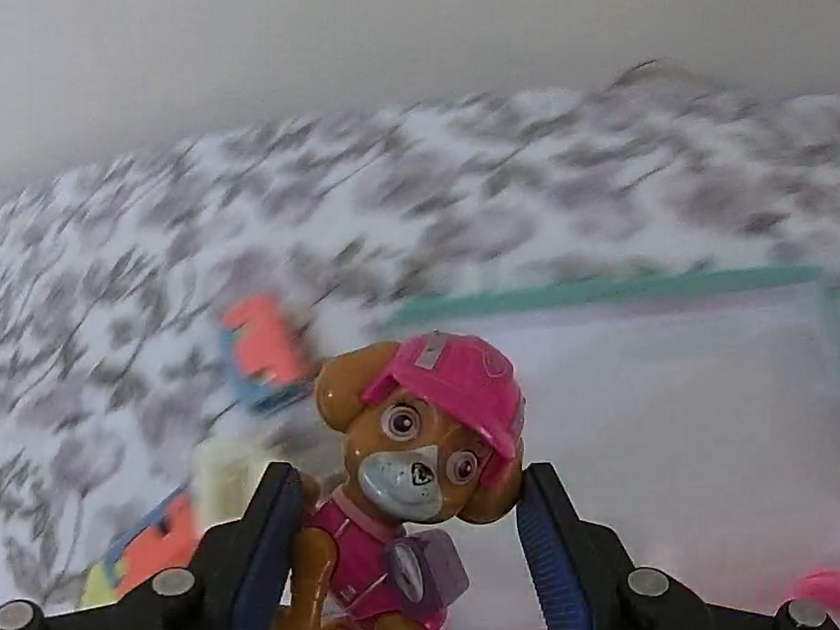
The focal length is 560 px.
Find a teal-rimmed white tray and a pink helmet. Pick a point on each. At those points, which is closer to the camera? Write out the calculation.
Teal-rimmed white tray: at (839, 353), depth ≈ 21.6 cm
Pink helmet: at (451, 381), depth ≈ 10.3 cm
Comparison: 10.3 < 21.6
Answer: pink helmet
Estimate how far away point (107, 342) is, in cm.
36.7
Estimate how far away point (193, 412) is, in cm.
31.5
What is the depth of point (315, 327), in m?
0.327
